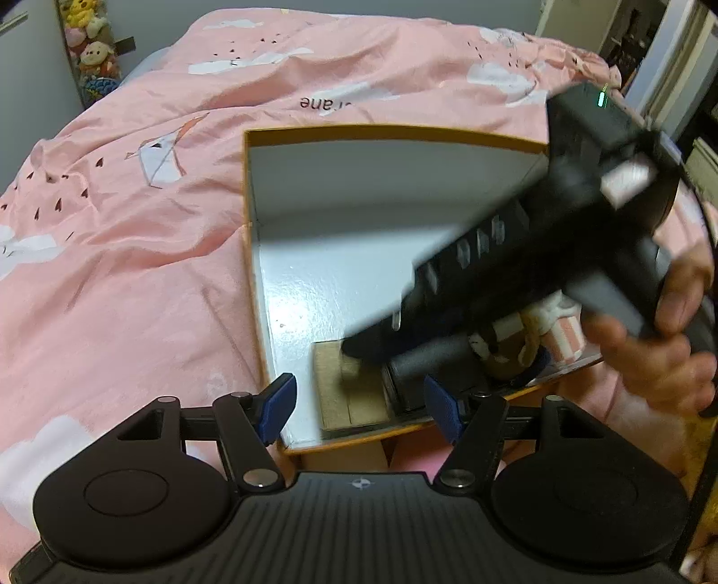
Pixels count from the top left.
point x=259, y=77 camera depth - 386 mm
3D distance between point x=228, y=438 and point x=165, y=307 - 176 mm
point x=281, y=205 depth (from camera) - 301 mm
